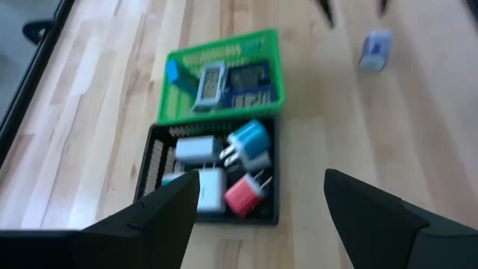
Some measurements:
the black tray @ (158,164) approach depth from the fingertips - 163 millimeters.
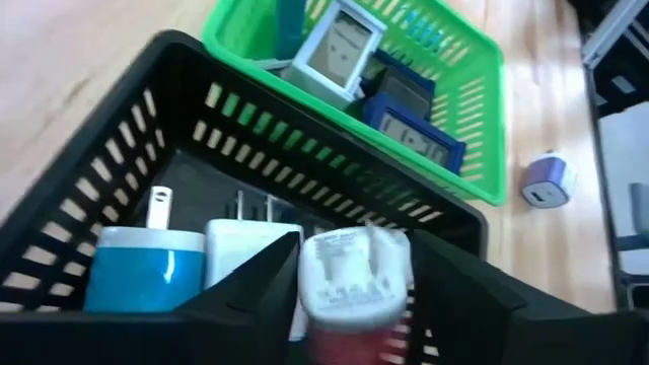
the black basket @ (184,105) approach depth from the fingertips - 32 millimeters.
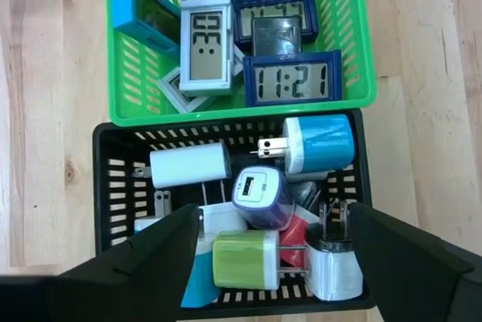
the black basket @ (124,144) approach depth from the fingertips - 77 millimeters.
